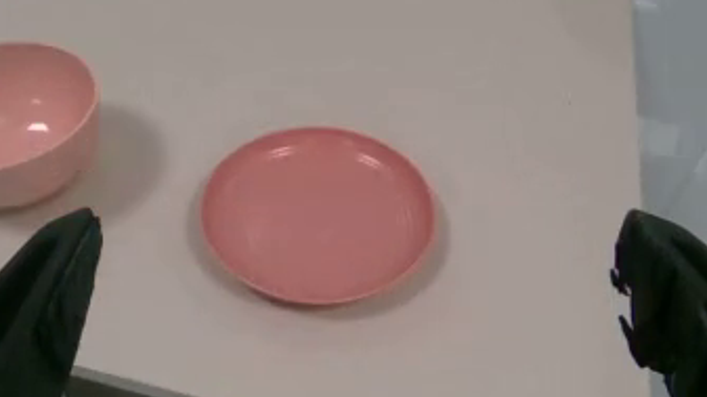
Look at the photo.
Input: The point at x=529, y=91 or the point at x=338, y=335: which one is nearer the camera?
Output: the point at x=338, y=335
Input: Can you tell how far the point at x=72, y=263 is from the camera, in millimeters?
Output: approximately 103 millimeters
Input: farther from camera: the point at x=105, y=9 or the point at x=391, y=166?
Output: the point at x=105, y=9
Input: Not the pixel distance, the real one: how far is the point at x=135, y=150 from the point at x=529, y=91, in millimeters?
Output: approximately 344 millimeters
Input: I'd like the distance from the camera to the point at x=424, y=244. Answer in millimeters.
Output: approximately 472 millimeters
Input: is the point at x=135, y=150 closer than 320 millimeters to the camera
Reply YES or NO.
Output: NO
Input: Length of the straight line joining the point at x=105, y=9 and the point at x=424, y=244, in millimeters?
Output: approximately 427 millimeters
